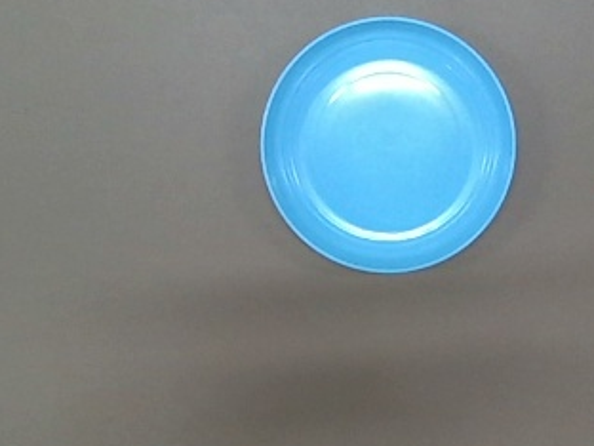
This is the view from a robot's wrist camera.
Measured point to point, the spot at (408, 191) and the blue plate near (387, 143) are 1.6in apart.
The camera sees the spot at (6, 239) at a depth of 25.1in.
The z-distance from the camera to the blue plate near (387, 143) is 23.1in.
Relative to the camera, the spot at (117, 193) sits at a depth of 24.5in.
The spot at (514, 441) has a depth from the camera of 24.2in.
